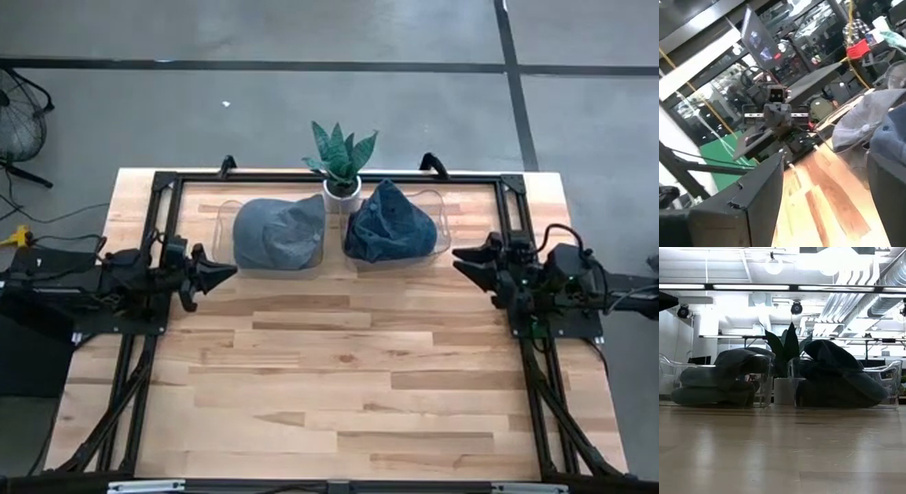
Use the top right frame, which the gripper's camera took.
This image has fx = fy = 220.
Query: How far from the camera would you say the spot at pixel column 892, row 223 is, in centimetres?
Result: ~7.7 centimetres
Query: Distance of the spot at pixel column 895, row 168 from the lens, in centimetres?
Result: ~8.2 centimetres
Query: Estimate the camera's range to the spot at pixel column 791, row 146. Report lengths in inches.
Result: ~31.8 inches
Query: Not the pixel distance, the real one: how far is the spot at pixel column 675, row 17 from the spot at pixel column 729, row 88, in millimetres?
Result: ~1346 millimetres
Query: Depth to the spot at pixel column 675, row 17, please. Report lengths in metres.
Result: ~3.660 metres
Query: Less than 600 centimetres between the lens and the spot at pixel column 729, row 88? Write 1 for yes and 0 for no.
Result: 1
